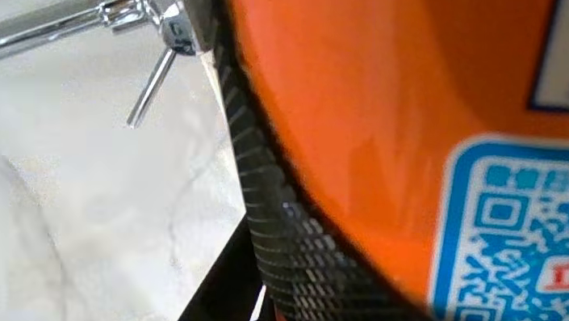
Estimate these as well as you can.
am i right that pixel (73,157) is further from camera than pixel (117,251)
no

Figure out whether pixel (70,297) or pixel (6,169) is nearer the camera. Answer in a sentence.
Pixel (6,169) is nearer.

distance from camera to pixel (127,263), in meters? Answer in a sentence.
The depth is 0.667 meters.

How far is pixel (58,280) from where the picture was taken, in meters? Tell me briefly.
Approximately 0.638 meters.

how far is pixel (6,169) from pixel (73,157) in real life
In meters, please. Tell me briefly.
About 0.056 meters.

What is the depth value of pixel (41,308), in meters? Tell me briefly.
Close to 0.651 meters.

I want to know how far pixel (58,280) is from pixel (70,297). In meters, please. Answer in a sentence.
They're about 0.031 meters apart.

